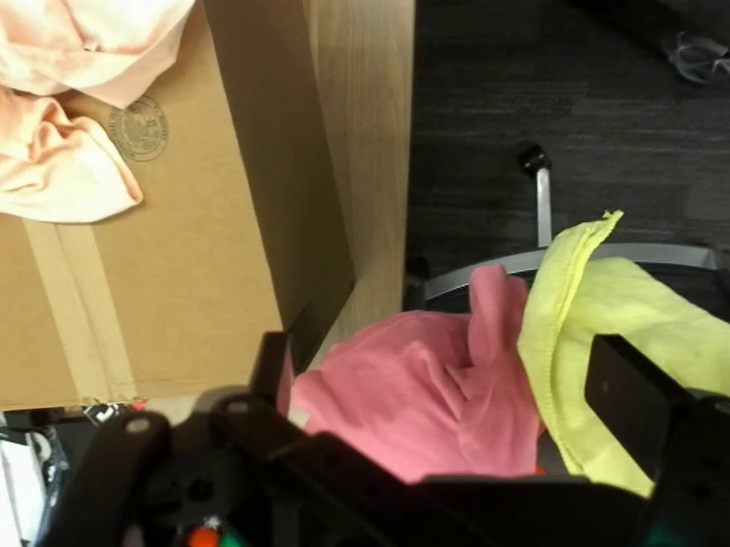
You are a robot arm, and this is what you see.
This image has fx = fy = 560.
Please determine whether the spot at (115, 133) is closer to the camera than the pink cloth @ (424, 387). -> no
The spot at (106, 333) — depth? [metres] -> approx. 0.486 m
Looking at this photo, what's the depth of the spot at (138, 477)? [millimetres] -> approx. 91 mm
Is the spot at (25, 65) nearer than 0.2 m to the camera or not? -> no
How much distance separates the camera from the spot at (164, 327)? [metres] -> approx. 0.472 m
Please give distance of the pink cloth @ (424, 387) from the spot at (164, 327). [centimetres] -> approx. 23.9 cm
